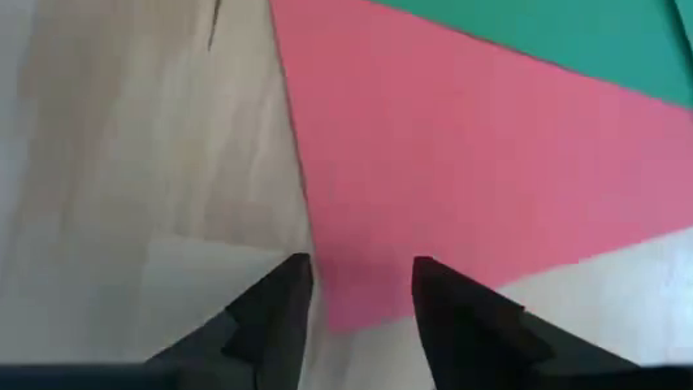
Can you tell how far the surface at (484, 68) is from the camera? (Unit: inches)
4.9 inches

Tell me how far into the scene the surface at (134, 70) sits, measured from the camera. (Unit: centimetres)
9.4 centimetres

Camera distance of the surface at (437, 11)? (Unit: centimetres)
12.1 centimetres

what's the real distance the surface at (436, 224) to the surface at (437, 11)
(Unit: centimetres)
6.0 centimetres

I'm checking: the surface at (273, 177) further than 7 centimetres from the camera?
yes

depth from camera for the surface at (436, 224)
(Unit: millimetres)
118 millimetres

